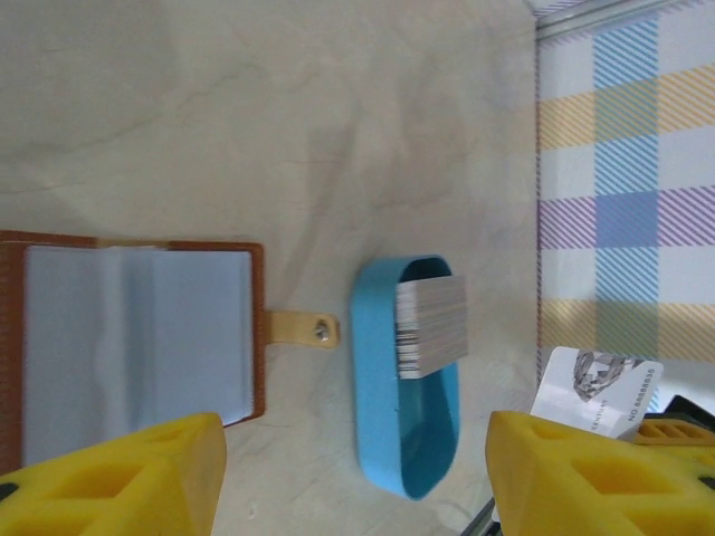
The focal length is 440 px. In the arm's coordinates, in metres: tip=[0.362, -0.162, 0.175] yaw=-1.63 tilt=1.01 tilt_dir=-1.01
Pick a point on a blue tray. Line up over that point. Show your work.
Blue tray: at (408, 418)
Spot straight below the gripper: (79, 369)
Offset right in the picture ≈ 0.270 m
Offset up in the picture ≈ -0.079 m
Picture right, in the arm's axes = (cos(yaw), sin(yaw)) = (cos(-1.63), sin(-1.63)) = (-0.059, -0.998)
Picture up, in the arm's axes = (-sin(yaw), cos(yaw)) = (0.998, -0.059)
Move = offset right × picture right + offset up × picture up = 0.270 × (-0.059, -0.998) + (-0.079) × (0.998, -0.059) = (-0.095, -0.265) m
Target = tip + move = (0.362, -0.162) + (-0.095, -0.265) = (0.267, -0.427) m
Distance to move = √((-0.095)² + (-0.265)²) = 0.282 m
Lined up before the move (within 0.02 m)? 0.282 ≥ 0.02, so no
